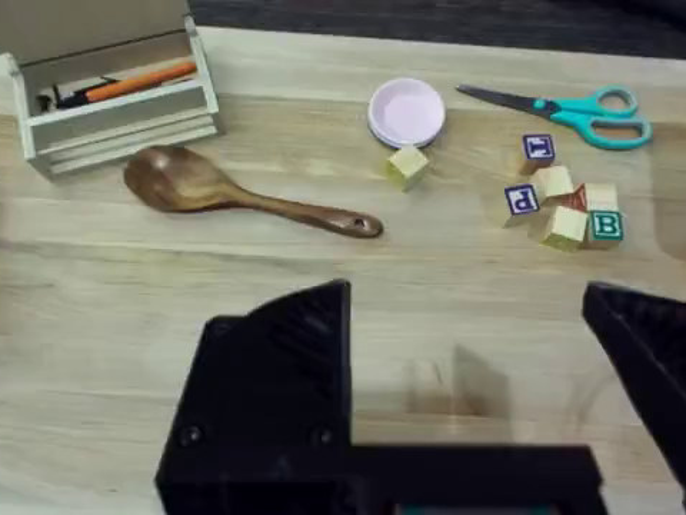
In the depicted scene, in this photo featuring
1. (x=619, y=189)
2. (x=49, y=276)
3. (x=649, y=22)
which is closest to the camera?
(x=49, y=276)

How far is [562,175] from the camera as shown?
51.0 centimetres

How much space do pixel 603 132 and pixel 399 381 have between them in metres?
0.35

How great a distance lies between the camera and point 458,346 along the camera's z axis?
18.96 inches

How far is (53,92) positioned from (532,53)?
0.53 metres

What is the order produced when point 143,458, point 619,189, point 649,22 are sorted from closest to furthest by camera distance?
1. point 143,458
2. point 619,189
3. point 649,22

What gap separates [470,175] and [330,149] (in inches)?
5.90

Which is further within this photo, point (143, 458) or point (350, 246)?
point (350, 246)

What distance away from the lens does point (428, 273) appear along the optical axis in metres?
0.51

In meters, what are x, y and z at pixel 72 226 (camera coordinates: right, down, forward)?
(-0.267, -0.030, 0.518)

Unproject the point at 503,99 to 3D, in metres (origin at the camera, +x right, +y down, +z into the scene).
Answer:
(0.177, -0.173, 0.570)

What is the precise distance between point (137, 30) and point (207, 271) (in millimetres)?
257

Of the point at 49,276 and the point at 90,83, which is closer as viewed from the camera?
the point at 49,276

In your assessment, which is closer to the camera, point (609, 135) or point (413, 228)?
point (413, 228)

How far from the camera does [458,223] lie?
1.721 ft

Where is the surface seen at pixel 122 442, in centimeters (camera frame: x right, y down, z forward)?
(-19.0, 15.9, 44.9)

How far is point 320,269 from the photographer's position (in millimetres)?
505

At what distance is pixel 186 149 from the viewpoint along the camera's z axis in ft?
1.74

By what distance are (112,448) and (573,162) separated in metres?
0.53

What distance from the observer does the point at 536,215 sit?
528 millimetres

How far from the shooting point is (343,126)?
0.56 m

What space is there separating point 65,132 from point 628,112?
23.12 inches

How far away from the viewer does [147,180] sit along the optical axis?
0.51m
